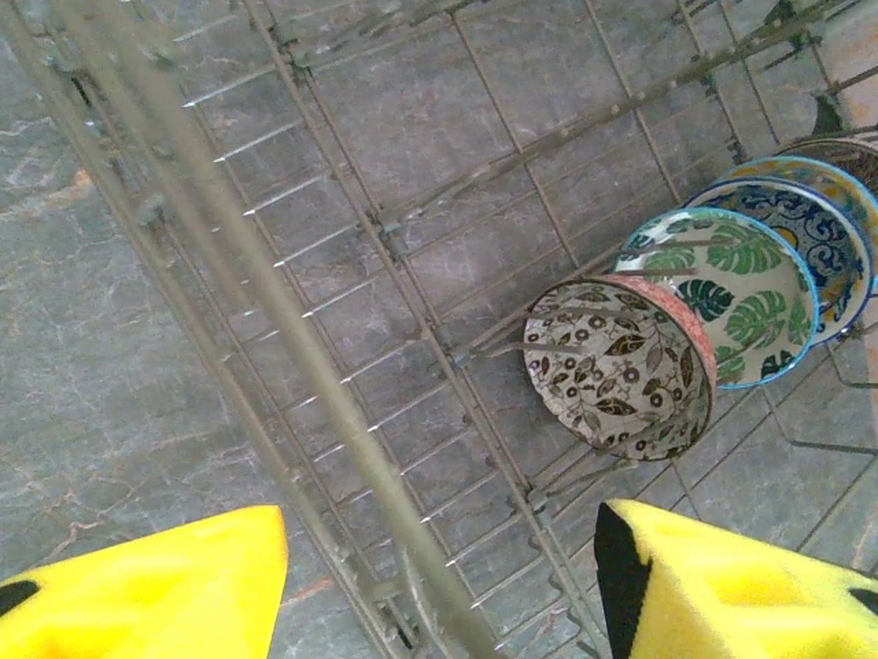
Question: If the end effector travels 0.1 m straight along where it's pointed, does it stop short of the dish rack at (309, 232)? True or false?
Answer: true

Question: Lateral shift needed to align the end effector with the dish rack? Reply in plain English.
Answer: To be in line with the dish rack, the fingertips should slide 0.079 m to the left.

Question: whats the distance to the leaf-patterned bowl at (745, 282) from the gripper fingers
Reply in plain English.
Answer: Distance from the fingertips to the leaf-patterned bowl at (745, 282): 0.340 m.

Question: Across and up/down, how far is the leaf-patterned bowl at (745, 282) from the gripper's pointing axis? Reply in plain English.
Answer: The alignment correction needed for the leaf-patterned bowl at (745, 282) in the end effector's frame is 0.202 m to the right and 0.054 m down.

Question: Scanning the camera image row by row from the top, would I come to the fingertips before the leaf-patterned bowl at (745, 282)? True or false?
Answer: False.

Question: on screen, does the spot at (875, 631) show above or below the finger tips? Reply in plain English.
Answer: The spot at (875, 631) appears below the finger tips in the frame.

